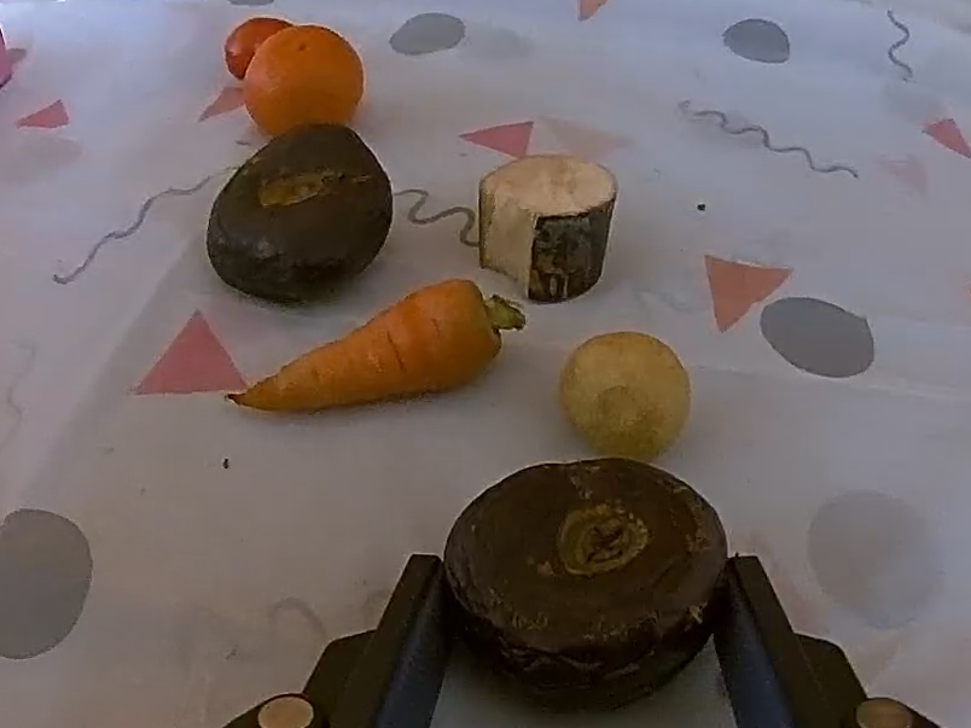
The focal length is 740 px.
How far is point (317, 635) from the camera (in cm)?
11.4
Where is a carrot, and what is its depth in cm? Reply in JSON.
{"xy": [432, 342], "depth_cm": 14.6}
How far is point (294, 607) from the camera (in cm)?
11.7
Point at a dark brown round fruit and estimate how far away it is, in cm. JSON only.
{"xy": [581, 576], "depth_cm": 10.2}
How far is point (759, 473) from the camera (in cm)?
14.9
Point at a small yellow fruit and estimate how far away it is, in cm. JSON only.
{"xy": [621, 385], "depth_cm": 13.8}
